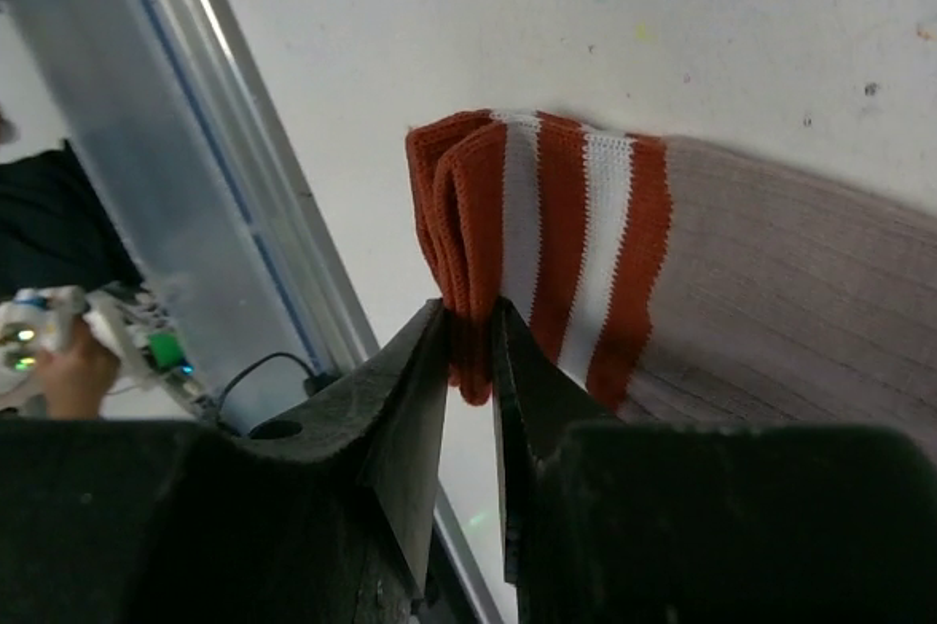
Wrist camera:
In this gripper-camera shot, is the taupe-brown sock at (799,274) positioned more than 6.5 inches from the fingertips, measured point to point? No
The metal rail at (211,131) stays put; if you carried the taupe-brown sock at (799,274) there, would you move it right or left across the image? Left
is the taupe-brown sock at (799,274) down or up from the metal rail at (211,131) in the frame Down
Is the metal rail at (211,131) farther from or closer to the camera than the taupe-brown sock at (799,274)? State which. Farther
